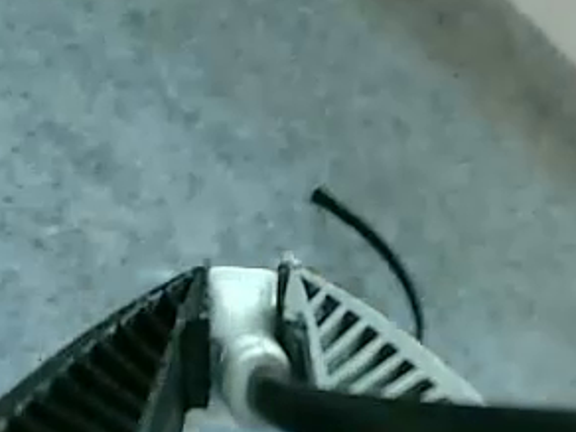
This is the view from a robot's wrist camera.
Estimate depth: the white two-prong plug located at 239,352. Round it.
Approximately 12 centimeters.
Less than 30 centimeters between the lens and pixel 6,176?
Yep.
Pixel 221,308 closer than pixel 391,241?
Yep.
